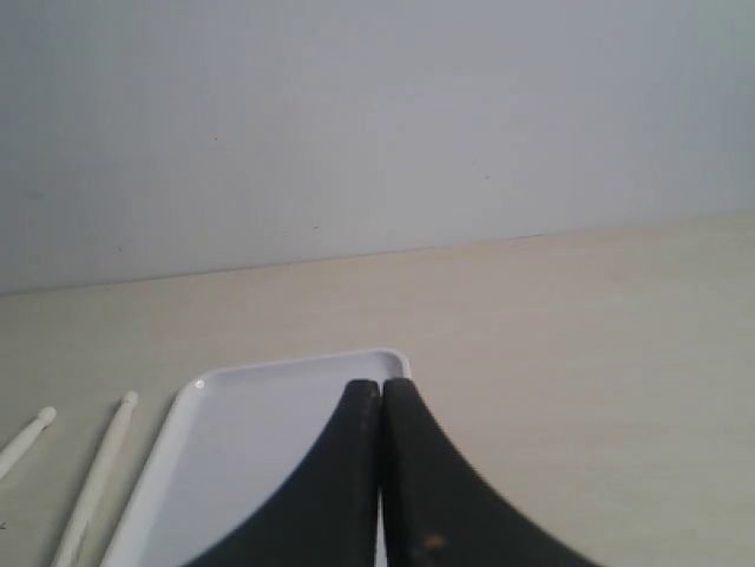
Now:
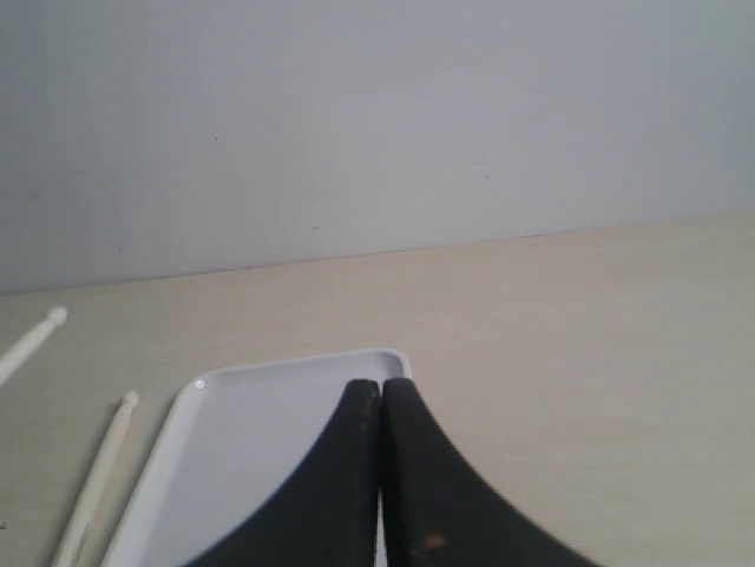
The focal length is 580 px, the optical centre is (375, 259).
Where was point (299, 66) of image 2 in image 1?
[299, 67]
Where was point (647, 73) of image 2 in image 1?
[645, 75]
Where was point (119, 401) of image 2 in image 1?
[119, 400]
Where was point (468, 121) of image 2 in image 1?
[468, 121]
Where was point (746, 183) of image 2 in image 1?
[744, 184]
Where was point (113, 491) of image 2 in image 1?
[113, 491]
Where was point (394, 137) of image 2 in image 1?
[394, 138]
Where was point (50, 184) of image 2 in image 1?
[49, 184]
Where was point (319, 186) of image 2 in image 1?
[318, 186]
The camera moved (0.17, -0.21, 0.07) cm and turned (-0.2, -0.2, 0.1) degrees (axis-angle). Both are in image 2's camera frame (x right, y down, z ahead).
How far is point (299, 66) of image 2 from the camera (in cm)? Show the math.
In image 1: (299, 67)
Lens distortion: small
With the camera's turn undone = (299, 67) rotated by (0.2, 0.2, -0.1) degrees = (301, 65)
Disparity in x = 301 - 299 = 2 px, too small to triangulate
Depth by eye: about 60.4 cm
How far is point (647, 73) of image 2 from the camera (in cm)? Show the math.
In image 1: (645, 75)
Lens distortion: small
With the camera's turn undone = (645, 75) rotated by (0.2, 0.2, -0.1) degrees = (647, 72)
Disparity in y = 72 - 73 = -1 px, too small to triangulate
Depth by eye: about 59.5 cm
